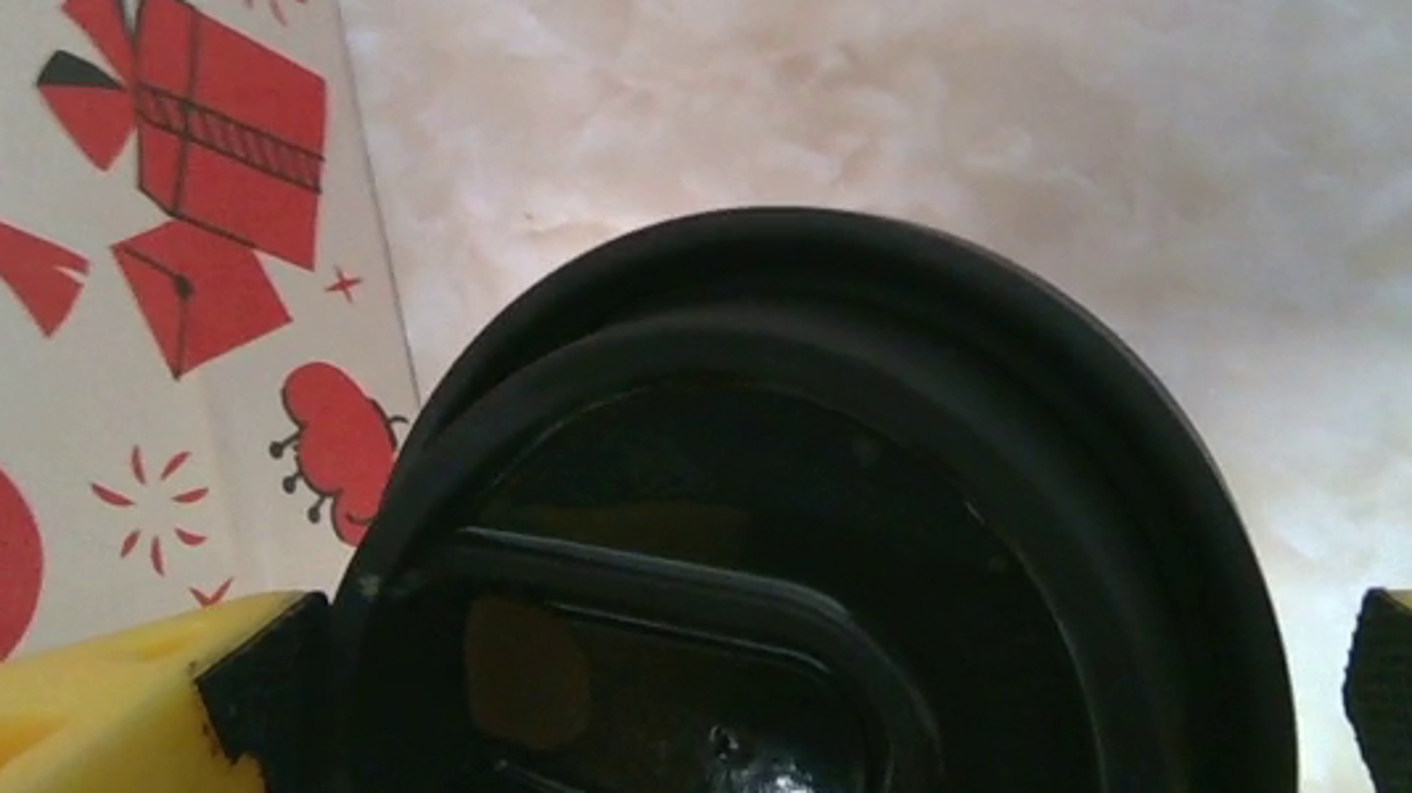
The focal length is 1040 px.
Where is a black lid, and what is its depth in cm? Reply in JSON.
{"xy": [794, 545], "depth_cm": 8.8}
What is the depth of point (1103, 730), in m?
0.080
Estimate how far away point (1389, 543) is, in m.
0.177
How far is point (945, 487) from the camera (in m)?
0.084
